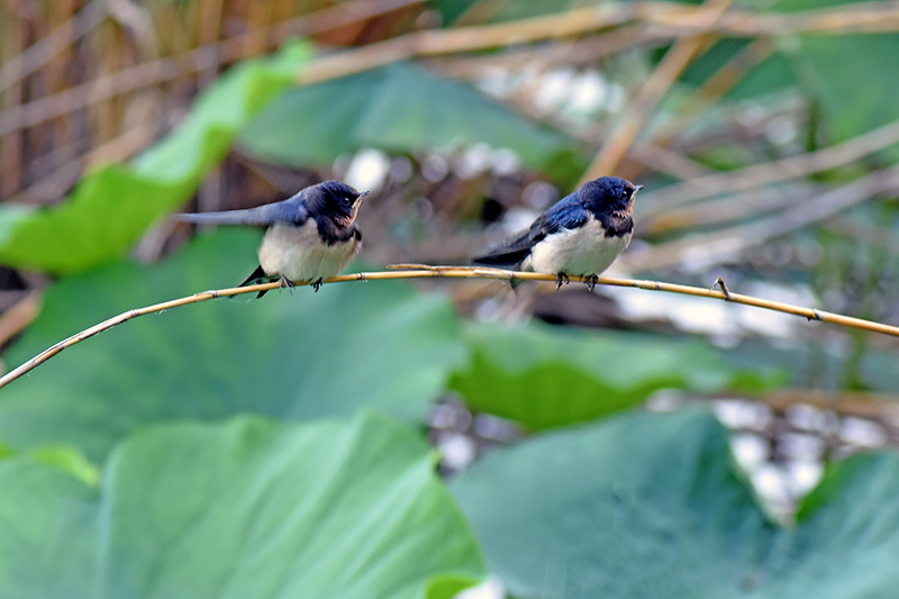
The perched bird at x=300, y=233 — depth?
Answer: 99.3cm.
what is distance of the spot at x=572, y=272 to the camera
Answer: 112.5cm.
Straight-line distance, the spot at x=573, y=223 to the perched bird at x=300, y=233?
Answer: 25.5cm.
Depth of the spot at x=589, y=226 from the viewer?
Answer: 109.0cm.
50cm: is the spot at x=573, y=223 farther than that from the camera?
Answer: Yes.
